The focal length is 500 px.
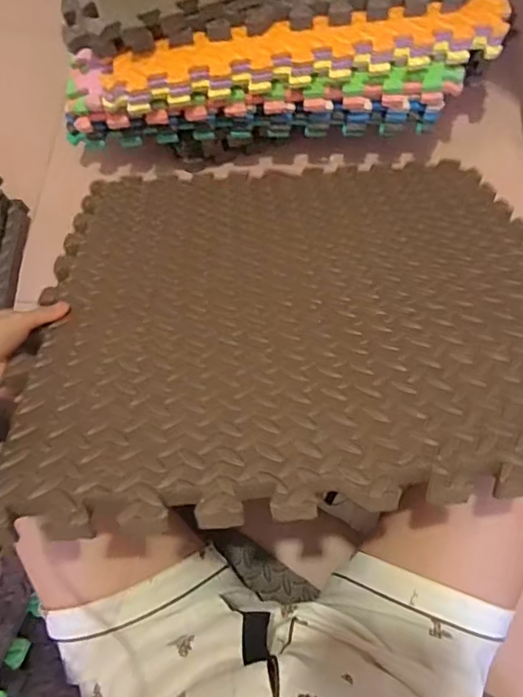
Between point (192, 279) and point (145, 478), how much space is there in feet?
0.907

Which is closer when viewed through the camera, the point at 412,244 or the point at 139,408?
the point at 139,408

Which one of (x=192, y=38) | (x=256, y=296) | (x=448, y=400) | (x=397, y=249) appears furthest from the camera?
(x=192, y=38)

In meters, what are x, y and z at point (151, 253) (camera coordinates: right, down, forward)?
(-0.138, -0.119, 0.649)

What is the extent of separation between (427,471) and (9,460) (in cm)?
33.4

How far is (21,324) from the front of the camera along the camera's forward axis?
0.496 metres

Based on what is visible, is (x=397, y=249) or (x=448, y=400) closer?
(x=448, y=400)

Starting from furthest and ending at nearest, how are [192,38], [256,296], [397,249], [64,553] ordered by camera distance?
[192,38]
[397,249]
[256,296]
[64,553]

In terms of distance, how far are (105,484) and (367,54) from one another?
2.404ft

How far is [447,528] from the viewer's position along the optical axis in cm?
48.1

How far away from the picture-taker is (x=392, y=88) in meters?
0.803

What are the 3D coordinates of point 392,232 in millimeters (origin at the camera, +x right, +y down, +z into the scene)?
(178, -156, 670)

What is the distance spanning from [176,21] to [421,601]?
82.6cm

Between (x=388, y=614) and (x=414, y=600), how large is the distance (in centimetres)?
3.0

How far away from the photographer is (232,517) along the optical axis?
1.237 feet

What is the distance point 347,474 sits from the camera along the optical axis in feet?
1.262

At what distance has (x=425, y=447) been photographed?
0.397 m

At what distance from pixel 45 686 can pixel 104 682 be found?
9.24 inches

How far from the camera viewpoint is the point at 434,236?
654mm

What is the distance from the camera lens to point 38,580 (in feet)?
1.685

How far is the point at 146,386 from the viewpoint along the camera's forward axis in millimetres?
470

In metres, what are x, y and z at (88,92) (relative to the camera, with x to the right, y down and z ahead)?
(-0.272, -0.404, 0.826)
